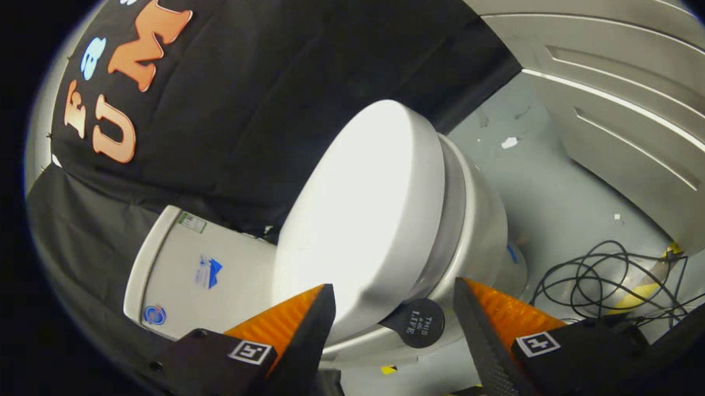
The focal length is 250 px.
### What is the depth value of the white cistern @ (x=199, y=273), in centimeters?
about 44.5 cm

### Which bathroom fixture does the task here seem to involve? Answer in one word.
Toilet

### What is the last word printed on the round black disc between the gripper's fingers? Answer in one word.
Life

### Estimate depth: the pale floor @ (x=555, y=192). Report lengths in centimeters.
about 51.0 cm

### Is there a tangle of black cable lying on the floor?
Yes, a tangled black cable is lying on the floor.

